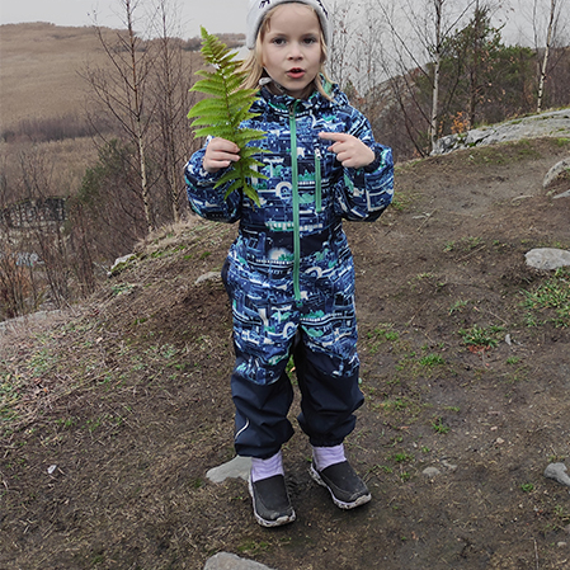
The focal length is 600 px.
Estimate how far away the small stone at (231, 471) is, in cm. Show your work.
Endpoints: (206, 473), (250, 469)
Real size ~ 20.6 cm
Apparent size = sqrt((250 - 206)**2 + (473 - 469)**2) = 44 px
Distance = focal length * real size / apparent size = 600 * 20.6 / 44 = 280.9 cm
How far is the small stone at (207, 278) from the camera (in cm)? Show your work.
Endpoints: (195, 281), (221, 275)
Real size ~ 22.3 cm
Apparent size = sqrt((221 - 195)**2 + (281 - 275)**2) = 27 px
Distance = focal length * real size / apparent size = 600 * 22.3 / 27 = 495.6 cm
